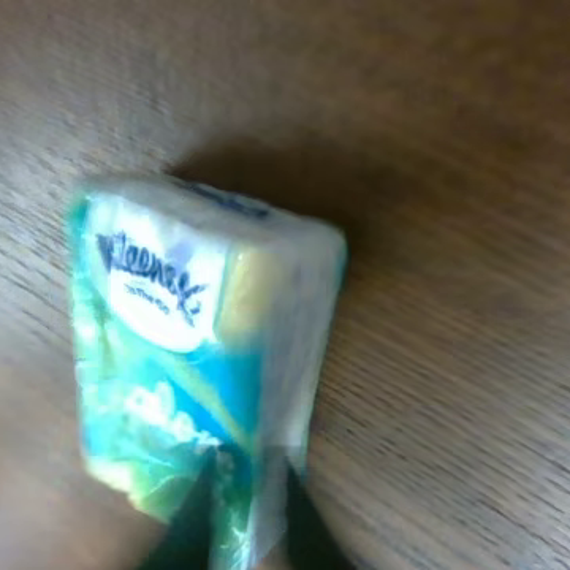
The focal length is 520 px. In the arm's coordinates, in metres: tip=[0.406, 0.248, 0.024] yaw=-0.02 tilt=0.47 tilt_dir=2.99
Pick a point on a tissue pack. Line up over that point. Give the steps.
Tissue pack: at (195, 372)
Going straight down, the gripper lands at: (244, 471)
Offset right in the image ≈ -0.002 m
Offset up in the image ≈ 0.025 m
Image right, in the arm's axes = (cos(yaw), sin(yaw)) = (cos(-0.02), sin(-0.02)) = (1.000, -0.020)
Image up, in the arm's axes = (-sin(yaw), cos(yaw)) = (0.020, 1.000)
Move = offset right × image right + offset up × image up = -0.002 × (1.000, -0.020) + 0.025 × (0.020, 1.000) = (-0.002, 0.025) m
New position = tip + move = (0.406, 0.248) + (-0.002, 0.025) = (0.404, 0.273) m
Distance to move = √((-0.002)² + 0.025²) = 0.025 m
Lined up to begin with (within 0.02 m)? 0.025 ≥ 0.02, so no
